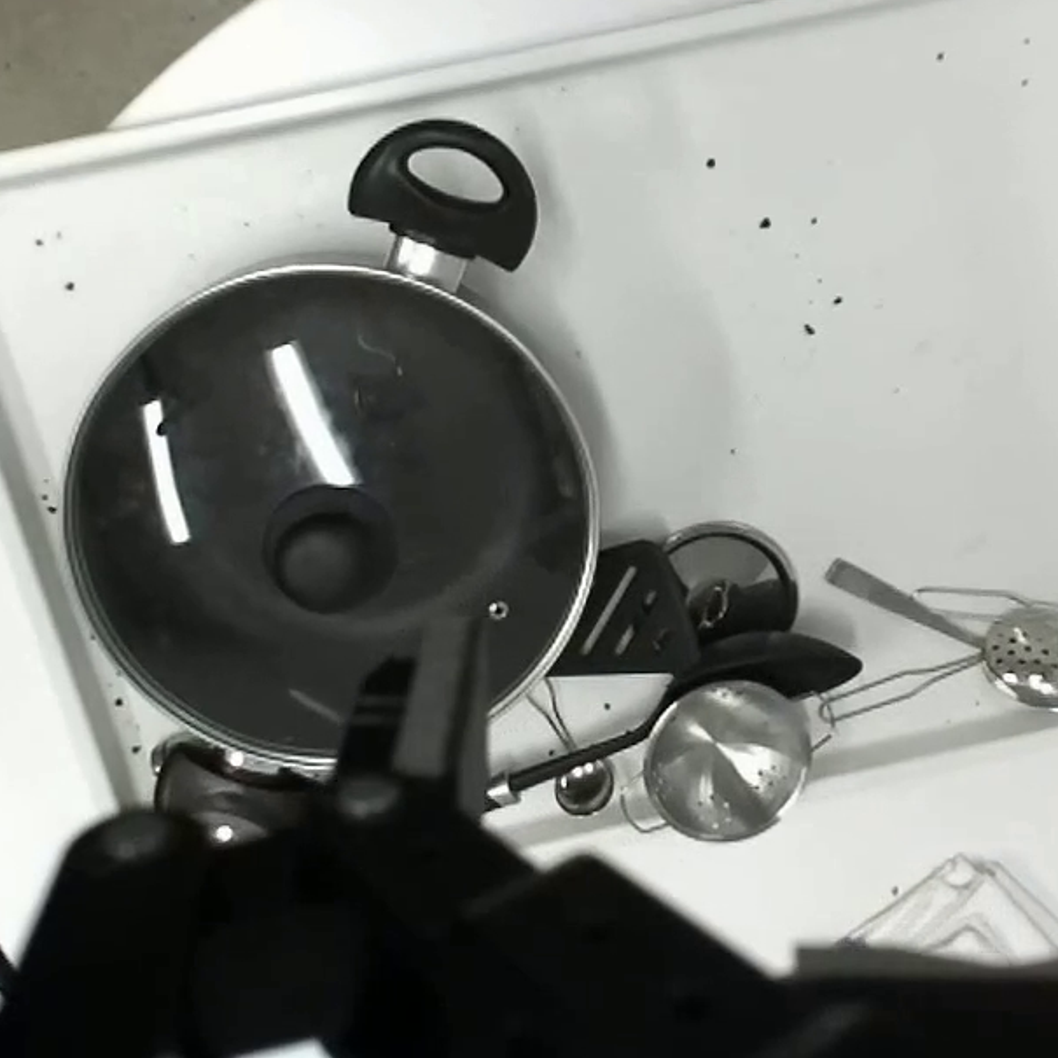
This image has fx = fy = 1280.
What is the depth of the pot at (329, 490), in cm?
62.6
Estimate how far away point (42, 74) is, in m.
1.355
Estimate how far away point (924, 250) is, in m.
0.688
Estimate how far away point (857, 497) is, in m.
0.721
